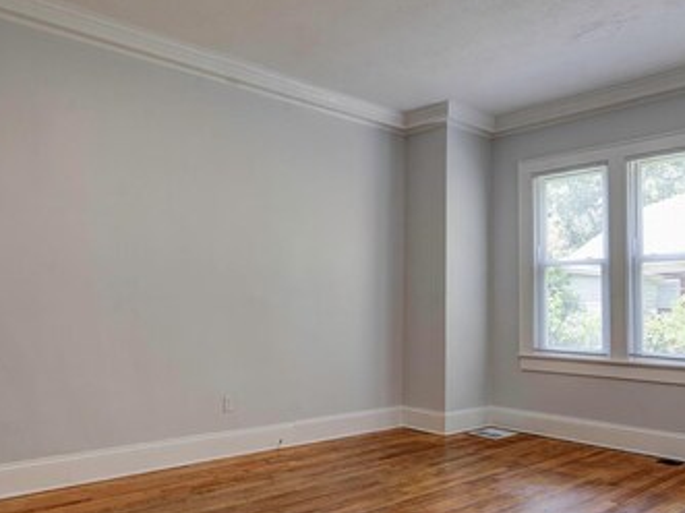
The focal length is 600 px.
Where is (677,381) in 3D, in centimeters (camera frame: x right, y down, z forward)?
(250, 93, 431)

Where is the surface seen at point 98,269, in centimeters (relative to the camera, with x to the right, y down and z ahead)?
(-153, 9, 391)

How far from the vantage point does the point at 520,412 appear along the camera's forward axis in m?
5.29

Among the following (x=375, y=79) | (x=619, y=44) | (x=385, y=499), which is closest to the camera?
(x=385, y=499)

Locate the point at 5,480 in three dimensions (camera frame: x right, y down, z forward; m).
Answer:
(-1.89, 1.27, 3.48)

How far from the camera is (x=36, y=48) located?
12.4 feet

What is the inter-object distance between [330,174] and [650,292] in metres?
2.77

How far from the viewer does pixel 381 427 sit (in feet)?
17.5

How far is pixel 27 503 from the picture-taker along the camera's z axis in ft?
11.1

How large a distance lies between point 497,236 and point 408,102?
149 cm

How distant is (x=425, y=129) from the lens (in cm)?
556

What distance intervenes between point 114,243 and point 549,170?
11.9 ft

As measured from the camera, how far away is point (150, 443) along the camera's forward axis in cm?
403

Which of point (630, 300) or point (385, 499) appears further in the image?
point (630, 300)

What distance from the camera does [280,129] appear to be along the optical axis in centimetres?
490

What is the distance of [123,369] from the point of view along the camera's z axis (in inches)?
155

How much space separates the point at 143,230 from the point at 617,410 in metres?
3.81

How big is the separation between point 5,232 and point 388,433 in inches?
130

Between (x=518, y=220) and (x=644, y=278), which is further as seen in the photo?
(x=518, y=220)

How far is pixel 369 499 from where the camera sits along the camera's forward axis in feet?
11.2

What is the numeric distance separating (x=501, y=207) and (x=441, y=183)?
70cm

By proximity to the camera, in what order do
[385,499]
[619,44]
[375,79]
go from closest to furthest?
[385,499] < [619,44] < [375,79]
